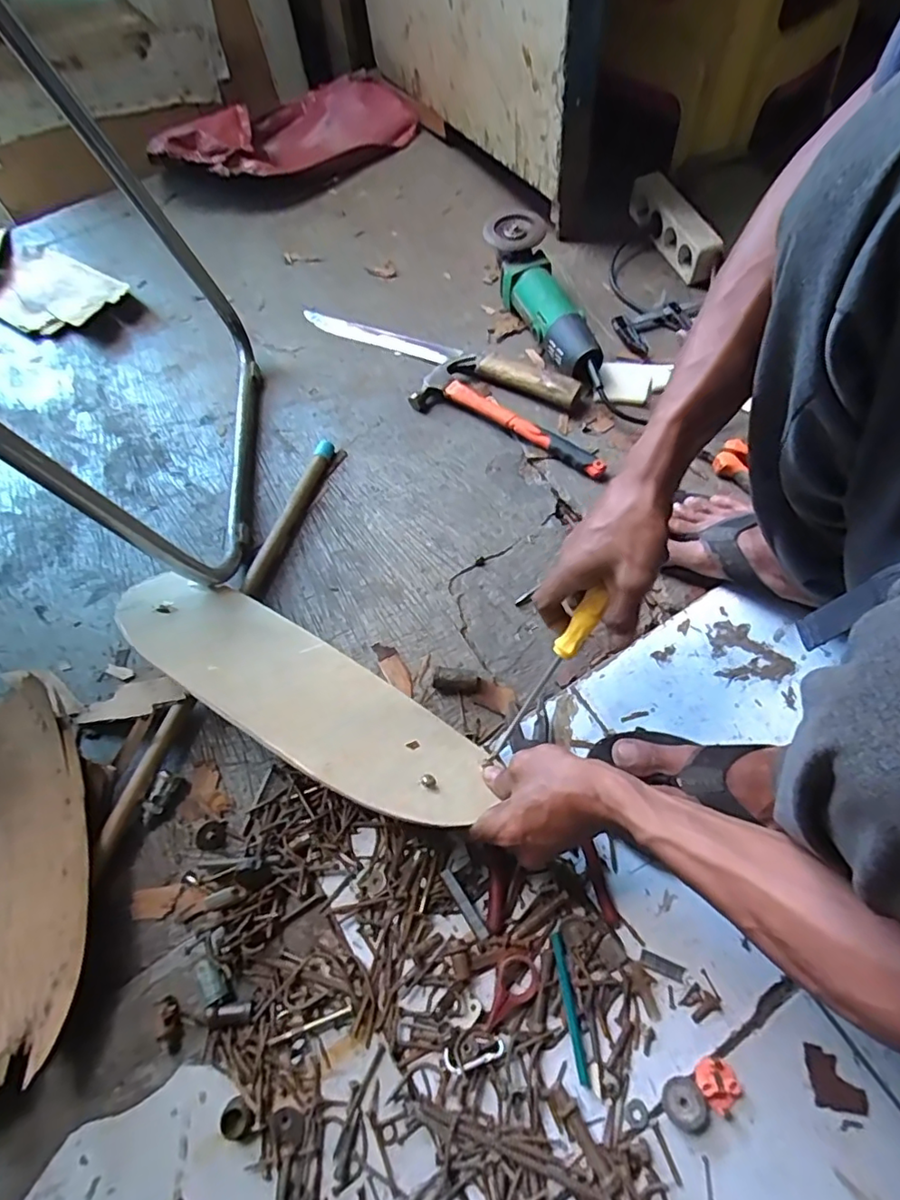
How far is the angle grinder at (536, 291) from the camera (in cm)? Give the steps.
Opposite edges: (512, 212), (593, 390)
Real size ≈ 26.5 cm
Apparent size = √((593 - 512)² + (390 - 212)²) = 196 px
Focal length ≈ 570 px
Depth = focal length · real size / apparent size = 570 · 26.5 / 196 = 77.1 cm
